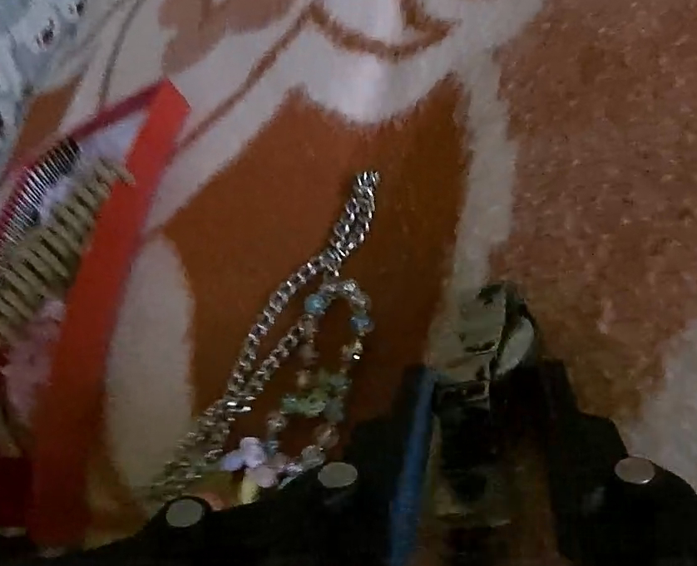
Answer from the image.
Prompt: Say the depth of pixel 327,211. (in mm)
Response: I'd say 218 mm.

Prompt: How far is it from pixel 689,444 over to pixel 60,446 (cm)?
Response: They're about 23.8 cm apart.

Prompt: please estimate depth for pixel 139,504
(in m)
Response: About 0.188 m.

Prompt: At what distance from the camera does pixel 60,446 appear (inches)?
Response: It's 7.9 in away.

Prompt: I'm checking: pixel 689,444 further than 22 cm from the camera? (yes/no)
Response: No.

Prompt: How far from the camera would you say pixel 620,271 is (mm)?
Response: Somewhere near 123 mm.

